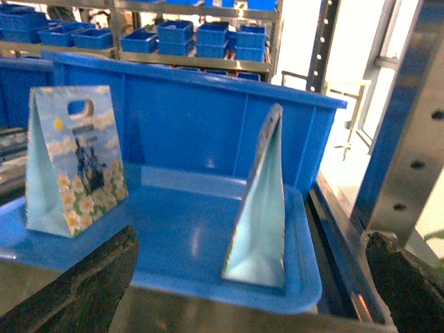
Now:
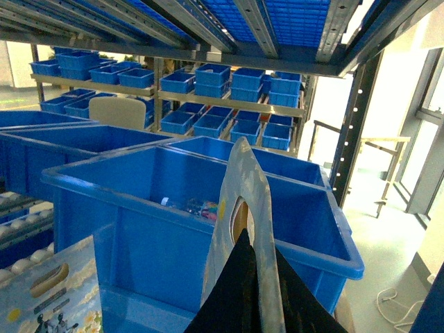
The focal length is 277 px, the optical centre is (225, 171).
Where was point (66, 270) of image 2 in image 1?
[92, 108]
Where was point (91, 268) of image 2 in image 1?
[110, 118]
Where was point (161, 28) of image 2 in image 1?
out of view
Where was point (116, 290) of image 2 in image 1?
[129, 162]
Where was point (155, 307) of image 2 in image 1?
[167, 170]
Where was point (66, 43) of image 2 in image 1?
out of view
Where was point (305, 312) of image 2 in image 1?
on the gripper
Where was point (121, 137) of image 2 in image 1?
hidden
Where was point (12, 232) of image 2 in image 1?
[4, 146]
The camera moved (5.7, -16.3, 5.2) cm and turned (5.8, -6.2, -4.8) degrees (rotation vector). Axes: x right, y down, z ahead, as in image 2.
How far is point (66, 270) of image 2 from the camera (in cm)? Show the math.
Same point in image 1: (92, 108)
Lens distortion: small
Without the rotation = (92, 108) rotated by (-5.8, 6.2, 4.8) degrees = (133, 130)
Parallax in y = 130 - 270 = -140 px
Pixels from centre = 130 - 171 = -41 px
Depth = (focal length * move down - pixels from centre * move ahead) / parallax = (277 * (-16.3) - (-41) * 5.2) / (-140) = (-4515.1 - (-213.2)) / (-140) = -4301.9 / (-140) = 30.7 cm
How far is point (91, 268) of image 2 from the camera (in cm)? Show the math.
Same point in image 1: (110, 118)
Lens distortion: small
Without the rotation = (110, 118) rotated by (-5.8, 6.2, 4.8) degrees = (149, 140)
Parallax in y = 140 - 268 = -128 px
Pixels from centre = 140 - 171 = -31 px
Depth = (focal length * move down - pixels from centre * move ahead) / parallax = (277 * (-16.3) - (-31) * 5.2) / (-128) = (-4515.1 - (-161.2)) / (-128) = -4353.9 / (-128) = 34.0 cm
